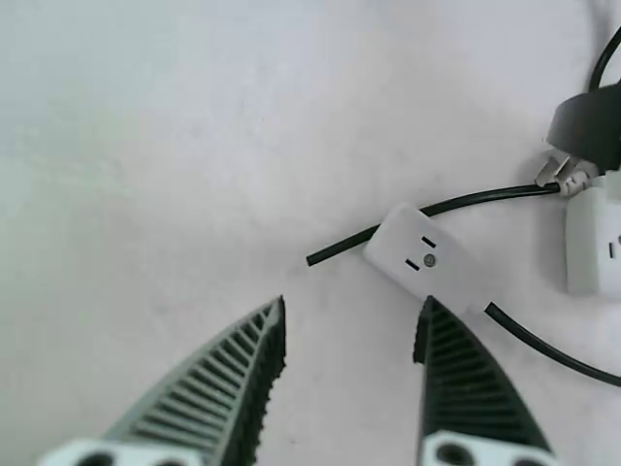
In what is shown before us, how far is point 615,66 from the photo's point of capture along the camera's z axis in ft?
0.662

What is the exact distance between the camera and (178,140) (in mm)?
198

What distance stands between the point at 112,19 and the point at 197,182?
0.090 metres

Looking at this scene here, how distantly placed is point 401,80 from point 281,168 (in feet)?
0.222

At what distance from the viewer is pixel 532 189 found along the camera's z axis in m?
0.191

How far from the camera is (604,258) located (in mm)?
173

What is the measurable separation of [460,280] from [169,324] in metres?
0.119

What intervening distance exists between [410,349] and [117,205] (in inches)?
5.46

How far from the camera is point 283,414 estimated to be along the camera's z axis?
177mm

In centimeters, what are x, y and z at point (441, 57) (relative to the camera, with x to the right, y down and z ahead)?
(6.4, -7.7, 20.0)

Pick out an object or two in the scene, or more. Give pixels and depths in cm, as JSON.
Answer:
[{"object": "white outlet socket", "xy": [422, 256], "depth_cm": 17.2}]

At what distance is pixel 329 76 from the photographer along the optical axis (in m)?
0.202

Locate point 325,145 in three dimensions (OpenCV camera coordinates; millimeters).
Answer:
(11, -37, 197)

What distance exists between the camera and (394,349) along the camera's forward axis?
181 mm

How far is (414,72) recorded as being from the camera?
0.200 m
